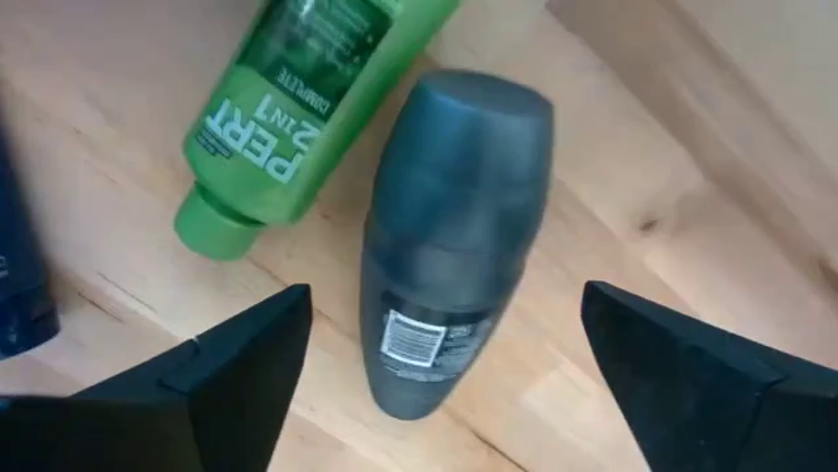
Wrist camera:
fingertip plane to the green bottle at x=307, y=106	0.8 cm
end effector lateral offset to the green bottle at x=307, y=106	left by 3.6 cm
the grey oval bottle at x=452, y=236 distance from fingertips	1.9 cm
